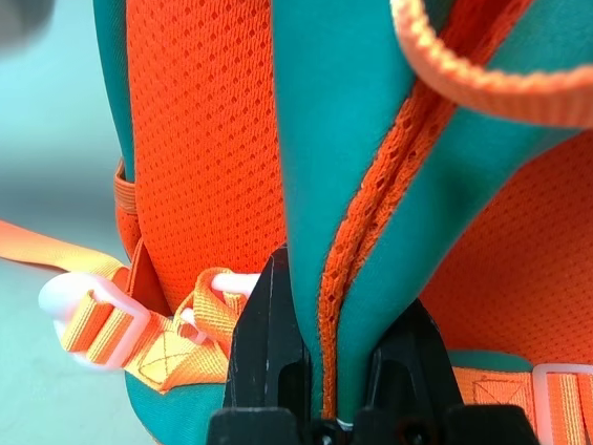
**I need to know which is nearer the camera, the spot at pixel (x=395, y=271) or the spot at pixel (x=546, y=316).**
the spot at pixel (x=395, y=271)

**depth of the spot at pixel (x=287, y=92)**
7.4 cm

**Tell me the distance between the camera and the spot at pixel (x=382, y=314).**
7.8 cm

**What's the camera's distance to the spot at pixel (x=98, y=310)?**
13.7 cm

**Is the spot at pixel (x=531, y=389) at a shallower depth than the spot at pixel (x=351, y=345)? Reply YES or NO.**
NO

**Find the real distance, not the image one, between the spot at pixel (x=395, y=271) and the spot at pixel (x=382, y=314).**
1.0 cm

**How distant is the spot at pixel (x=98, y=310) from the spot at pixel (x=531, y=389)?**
13.9 cm

